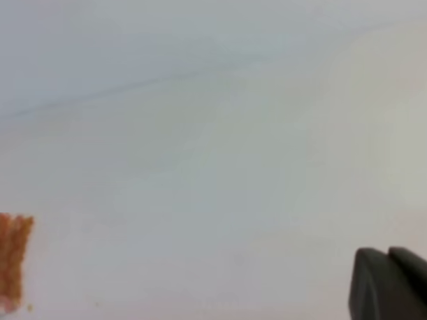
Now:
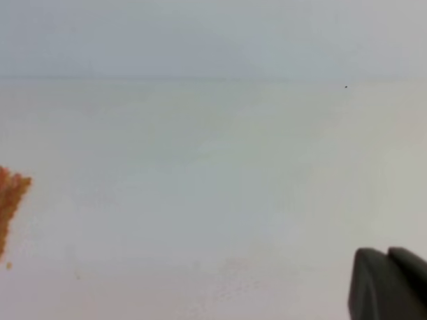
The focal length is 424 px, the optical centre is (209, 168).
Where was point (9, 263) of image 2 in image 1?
[29, 306]
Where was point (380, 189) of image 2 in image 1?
[373, 144]
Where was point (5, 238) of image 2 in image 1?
[20, 282]
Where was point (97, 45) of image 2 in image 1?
[67, 68]
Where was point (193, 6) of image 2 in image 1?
[150, 7]
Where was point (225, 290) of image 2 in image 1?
[239, 282]
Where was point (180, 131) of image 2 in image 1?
[166, 134]
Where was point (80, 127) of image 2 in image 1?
[69, 154]
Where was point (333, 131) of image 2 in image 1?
[316, 97]
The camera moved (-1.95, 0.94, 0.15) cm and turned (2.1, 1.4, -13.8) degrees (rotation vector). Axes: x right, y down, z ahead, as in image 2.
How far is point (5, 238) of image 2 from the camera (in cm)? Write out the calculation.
Match in image 1: (20, 282)
Lens distortion: small
With the camera's turn undone = (20, 282) rotated by (-2.1, -1.4, 13.8) degrees = (-18, 249)
Parallax in x = -18 - 5 = -23 px
Pixels from centre = -18 - 209 = -227 px
Depth = (focal length * move right - pixels from centre * move ahead) / parallax = (424 * (-1.95) - (-227) * 0.15) / (-23) = (-826.8 - (-34.05)) / (-23) = -792.75 / (-23) = 34.5 cm
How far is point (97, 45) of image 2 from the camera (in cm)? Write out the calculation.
Match in image 1: (67, 68)
Lens distortion: small
With the camera's turn undone = (67, 68) rotated by (-2.1, -1.4, 13.8) degrees = (83, 51)
Parallax in x = 83 - 97 = -14 px
Pixels from centre = 83 - 209 = -126 px
Depth = (focal length * move right - pixels from centre * move ahead) / parallax = (424 * (-1.95) - (-126) * 0.15) / (-14) = (-826.8 - (-18.9)) / (-14) = -807.9 / (-14) = 57.7 cm
